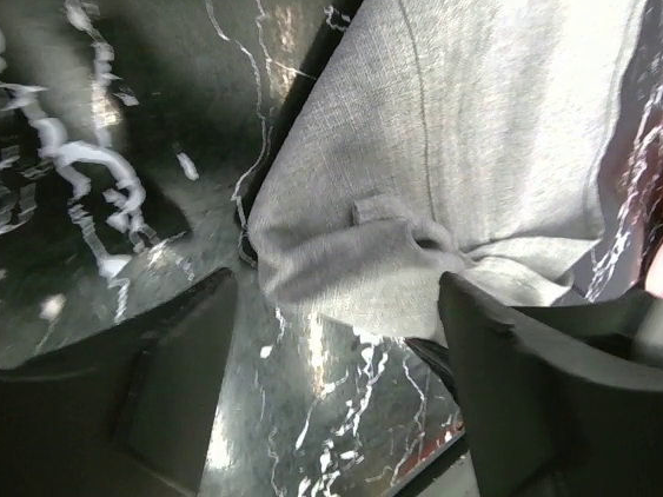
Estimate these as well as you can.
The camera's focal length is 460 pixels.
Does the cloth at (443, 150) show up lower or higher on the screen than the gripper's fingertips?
Higher.
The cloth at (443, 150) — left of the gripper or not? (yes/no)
no
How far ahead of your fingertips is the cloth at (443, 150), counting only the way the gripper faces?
About 8.9cm.
